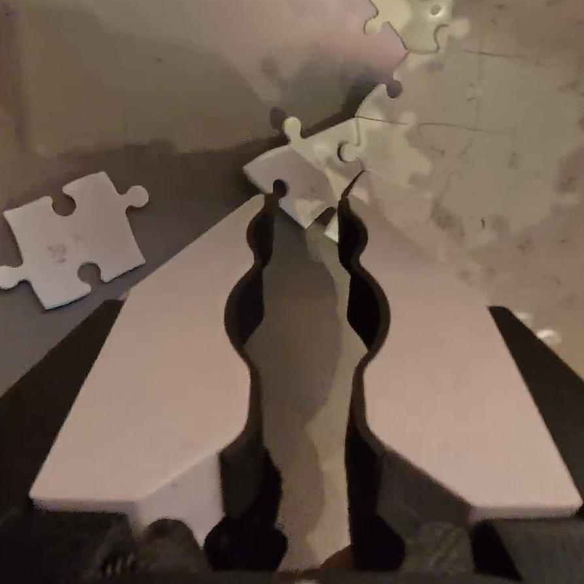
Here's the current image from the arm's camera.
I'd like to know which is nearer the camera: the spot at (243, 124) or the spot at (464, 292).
the spot at (464, 292)

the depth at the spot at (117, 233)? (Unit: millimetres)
142 mm

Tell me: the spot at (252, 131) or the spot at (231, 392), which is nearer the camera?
the spot at (231, 392)

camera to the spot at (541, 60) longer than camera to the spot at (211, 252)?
yes

